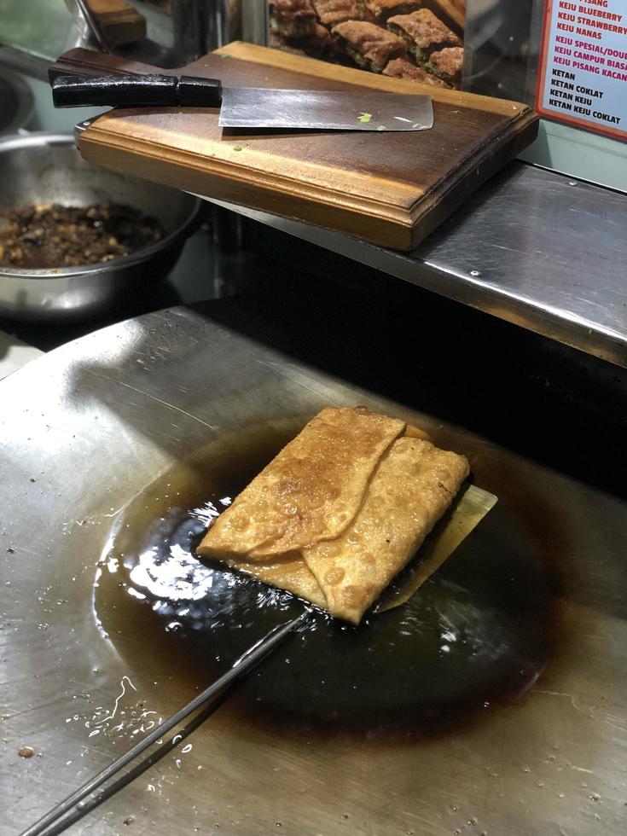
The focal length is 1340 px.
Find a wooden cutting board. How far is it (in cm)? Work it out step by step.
Position in the image: (310, 161)
Endpoints: (50, 72), (511, 158)
Apparent size = √((511 − 50)² + (158 − 72)²) = 469 px
True size ≈ 34.9 cm
Depth = focal length × true size / apparent size = 1340 × 34.9 / 469 = 99.7 cm
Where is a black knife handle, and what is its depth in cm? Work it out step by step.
Position in the image: (136, 90)
Endpoints: (52, 90), (221, 92)
Apparent size = √((221 − 52)² + (92 − 90)²) = 169 px
True size ≈ 13.2 cm
Depth = focal length × true size / apparent size = 1340 × 13.2 / 169 = 104.7 cm
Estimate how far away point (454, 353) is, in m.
1.142
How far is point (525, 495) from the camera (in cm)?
100.9
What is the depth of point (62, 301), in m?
1.170
